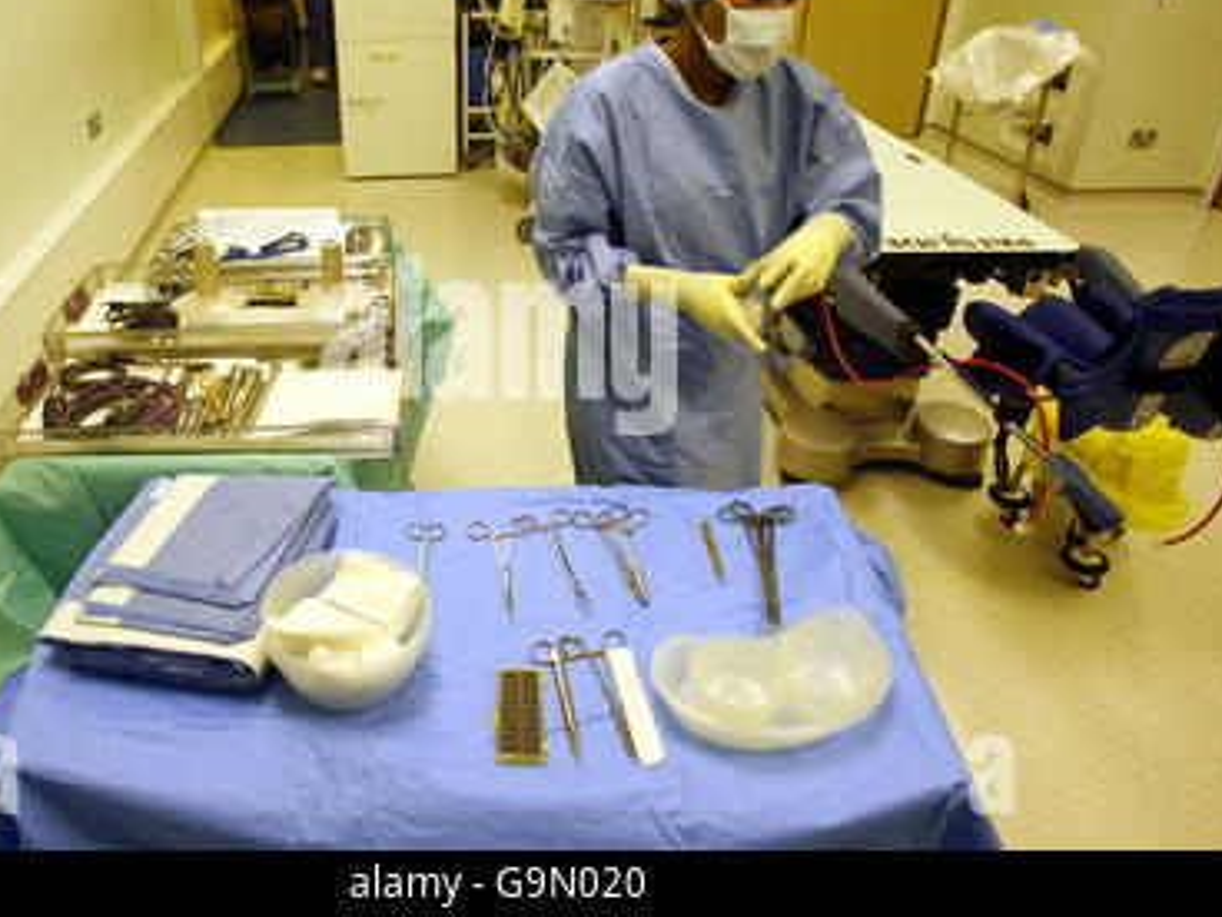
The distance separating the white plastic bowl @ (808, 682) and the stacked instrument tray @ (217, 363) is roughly 98.3 cm.
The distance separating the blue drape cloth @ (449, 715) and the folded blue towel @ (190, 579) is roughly 29.1 cm.
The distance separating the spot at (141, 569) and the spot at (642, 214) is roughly 72.7 cm.
